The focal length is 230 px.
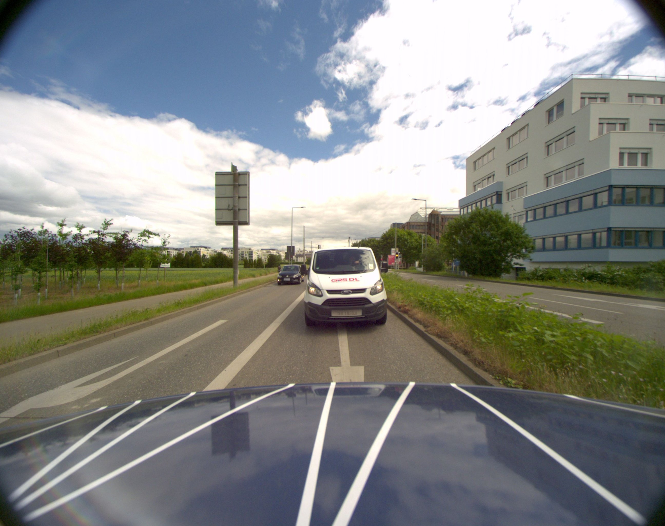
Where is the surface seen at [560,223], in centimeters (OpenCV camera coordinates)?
(2387, -442, 2462)

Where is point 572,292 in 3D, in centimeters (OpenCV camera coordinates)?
(1149, 129, 1124)

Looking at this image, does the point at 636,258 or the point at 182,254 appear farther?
the point at 182,254

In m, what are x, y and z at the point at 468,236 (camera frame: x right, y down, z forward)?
(12.18, -2.59, 21.09)

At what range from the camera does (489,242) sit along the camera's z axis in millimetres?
19056

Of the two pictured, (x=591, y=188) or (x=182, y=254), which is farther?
(x=182, y=254)

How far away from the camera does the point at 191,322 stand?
684 cm

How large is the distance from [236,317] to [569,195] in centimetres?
3269

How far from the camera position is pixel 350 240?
144 ft

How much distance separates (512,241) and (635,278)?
653 centimetres

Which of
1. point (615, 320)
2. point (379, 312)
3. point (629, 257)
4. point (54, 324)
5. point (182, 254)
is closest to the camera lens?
point (379, 312)

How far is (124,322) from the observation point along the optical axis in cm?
638

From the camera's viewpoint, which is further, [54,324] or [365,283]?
[54,324]

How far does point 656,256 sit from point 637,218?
12.1 ft

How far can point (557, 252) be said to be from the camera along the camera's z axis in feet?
81.7

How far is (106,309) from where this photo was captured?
11.6m

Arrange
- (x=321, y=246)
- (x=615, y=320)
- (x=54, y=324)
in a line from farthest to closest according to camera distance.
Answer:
(x=321, y=246)
(x=54, y=324)
(x=615, y=320)

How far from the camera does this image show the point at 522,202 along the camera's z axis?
30.5 metres

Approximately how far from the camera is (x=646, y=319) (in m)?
6.34

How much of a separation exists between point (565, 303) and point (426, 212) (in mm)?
23730

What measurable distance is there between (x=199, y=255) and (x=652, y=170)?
87.6m

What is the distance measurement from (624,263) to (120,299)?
39.6 m

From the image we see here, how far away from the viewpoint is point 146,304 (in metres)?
12.9
